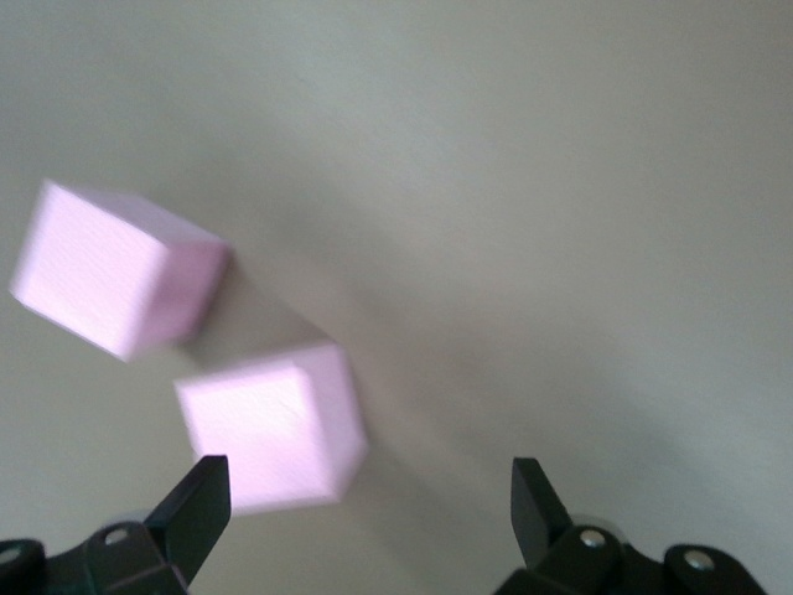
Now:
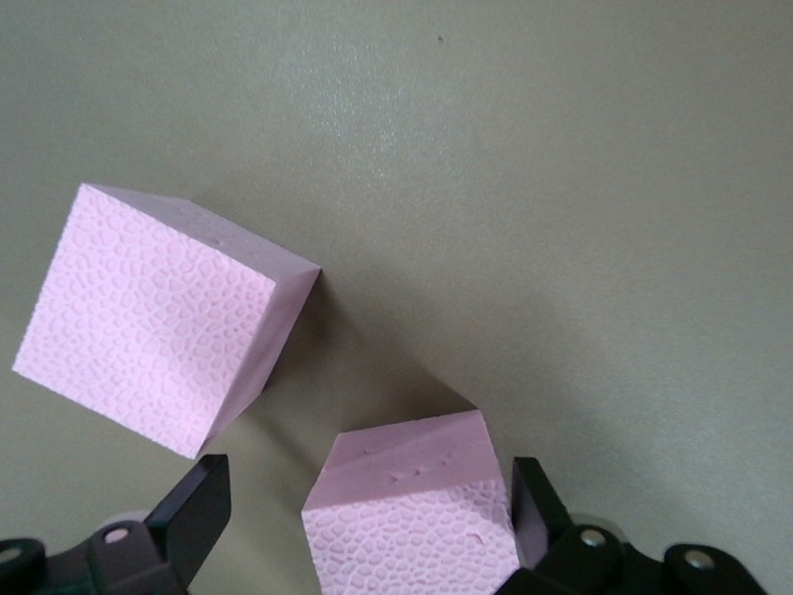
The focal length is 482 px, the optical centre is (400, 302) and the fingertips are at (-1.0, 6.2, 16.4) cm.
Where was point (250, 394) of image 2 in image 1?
[174, 327]
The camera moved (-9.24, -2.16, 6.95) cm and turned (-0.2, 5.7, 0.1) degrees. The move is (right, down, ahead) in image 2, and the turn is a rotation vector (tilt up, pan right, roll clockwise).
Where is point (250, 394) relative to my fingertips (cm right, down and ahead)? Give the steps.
Match in image 1: (174, 327)
Lens distortion: small
Corrected for the turn = (174, 327) rotated by (0.2, -5.7, -0.1) degrees = (113, 327)
Disparity in x = 113 - 250 = -137 px
Pixels from centre = 113 - 400 = -287 px
Depth = (focal length * move right - pixels from centre * move ahead) / disparity = (482 * (-9.24) - (-287) * 6.95) / (-137) = (-4453.68 - (-1994.65)) / (-137) = -2459.03 / (-137) = 17.9 cm
Right of the camera = (x - centre x) * depth / focal length = (250 - 400) * 17.9 / 482 = -5.6 cm
Down from the camera = (y - centre y) * depth / focal length = (394 - 302) * 17.9 / 482 = 3.4 cm
From the fingertips = (right, down, depth) - fingertips = (-5.6, 3.4, 17.9) - (-1.0, 6.2, 16.4) = (-4.6, -2.8, 1.5) cm
Would the fingertips close on that exact spot? no
